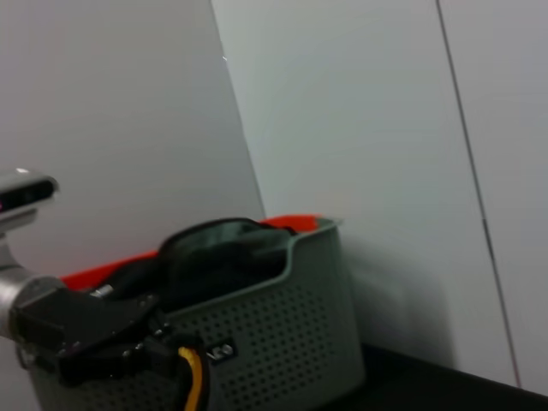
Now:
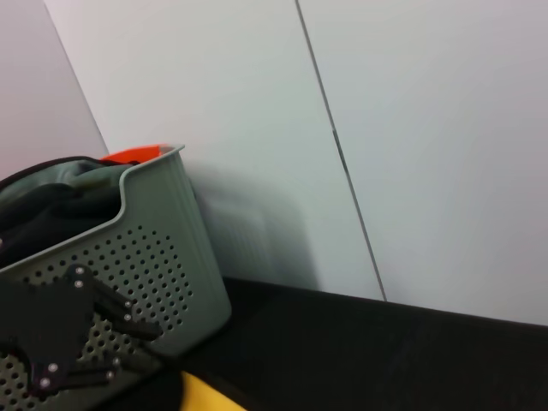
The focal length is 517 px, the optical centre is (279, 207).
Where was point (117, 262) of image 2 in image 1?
[276, 315]
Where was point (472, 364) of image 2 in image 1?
out of view
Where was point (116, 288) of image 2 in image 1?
[271, 337]
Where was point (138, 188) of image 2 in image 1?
[300, 253]
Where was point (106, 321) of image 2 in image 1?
[261, 365]
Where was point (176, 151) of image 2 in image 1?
[335, 226]
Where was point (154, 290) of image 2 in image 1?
[302, 345]
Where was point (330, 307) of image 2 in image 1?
[465, 389]
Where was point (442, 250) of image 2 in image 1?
out of view
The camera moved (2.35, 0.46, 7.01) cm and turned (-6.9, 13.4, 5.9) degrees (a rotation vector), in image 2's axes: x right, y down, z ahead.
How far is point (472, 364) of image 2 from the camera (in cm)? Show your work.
Same point in image 1: out of view, so can't triangulate
Depth by eye ≈ 39.8 cm
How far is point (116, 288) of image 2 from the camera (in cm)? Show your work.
Same point in image 1: (271, 337)
Lens distortion: small
Corrected for the turn = (271, 337) rotated by (6.9, -13.4, -5.9) degrees = (160, 281)
Shift in x = 160 - 116 = 44 px
Pixels from centre = 160 - 279 = -119 px
Depth = (focal length * move right - pixels from centre * move ahead) / shift = (517 * 2.35 - (-119) * 7.01) / 44 = (1214.95 - (-834.19)) / 44 = 2049.14 / 44 = 46.6 cm
